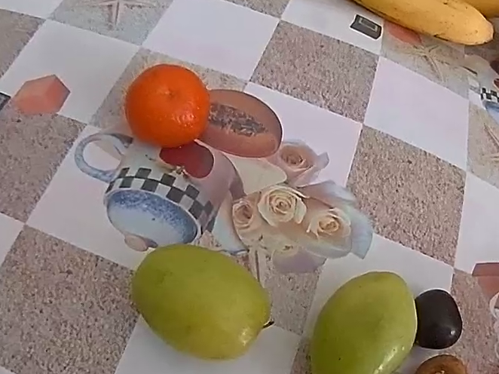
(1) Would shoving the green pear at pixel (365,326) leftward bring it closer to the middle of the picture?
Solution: yes
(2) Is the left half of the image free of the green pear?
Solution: yes
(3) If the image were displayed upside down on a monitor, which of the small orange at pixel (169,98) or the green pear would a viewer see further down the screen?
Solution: the small orange
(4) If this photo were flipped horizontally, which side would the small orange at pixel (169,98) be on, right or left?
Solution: right
